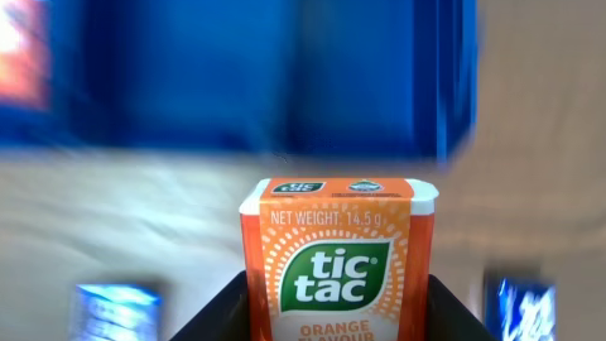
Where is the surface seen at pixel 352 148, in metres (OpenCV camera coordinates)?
(0.032, -0.014, 0.256)

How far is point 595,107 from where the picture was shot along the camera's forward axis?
0.920ft

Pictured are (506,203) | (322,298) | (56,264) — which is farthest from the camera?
(506,203)

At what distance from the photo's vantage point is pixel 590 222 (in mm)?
278

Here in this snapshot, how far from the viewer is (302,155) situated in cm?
25.5

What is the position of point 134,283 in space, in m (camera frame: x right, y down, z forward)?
(-0.100, 0.067, 0.254)

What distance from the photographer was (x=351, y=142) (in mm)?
257

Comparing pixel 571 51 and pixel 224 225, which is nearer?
pixel 224 225

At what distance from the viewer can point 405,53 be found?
260 millimetres

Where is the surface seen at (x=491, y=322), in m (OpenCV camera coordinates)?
(0.119, 0.095, 0.253)

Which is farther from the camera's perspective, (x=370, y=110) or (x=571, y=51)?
(x=571, y=51)

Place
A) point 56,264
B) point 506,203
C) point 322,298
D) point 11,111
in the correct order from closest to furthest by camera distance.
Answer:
point 322,298 → point 11,111 → point 56,264 → point 506,203

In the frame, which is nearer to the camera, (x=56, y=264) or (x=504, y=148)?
(x=56, y=264)

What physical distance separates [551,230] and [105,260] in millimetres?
291

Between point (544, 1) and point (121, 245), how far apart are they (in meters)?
0.330

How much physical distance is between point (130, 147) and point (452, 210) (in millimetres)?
208

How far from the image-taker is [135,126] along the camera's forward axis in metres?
0.250

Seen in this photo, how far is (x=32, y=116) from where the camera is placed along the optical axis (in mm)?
227

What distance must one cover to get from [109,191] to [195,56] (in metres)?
0.096

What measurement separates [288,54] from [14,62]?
150 millimetres

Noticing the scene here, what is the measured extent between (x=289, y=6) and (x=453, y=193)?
0.164 m

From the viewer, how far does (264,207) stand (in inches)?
3.25

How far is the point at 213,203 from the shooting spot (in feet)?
0.846
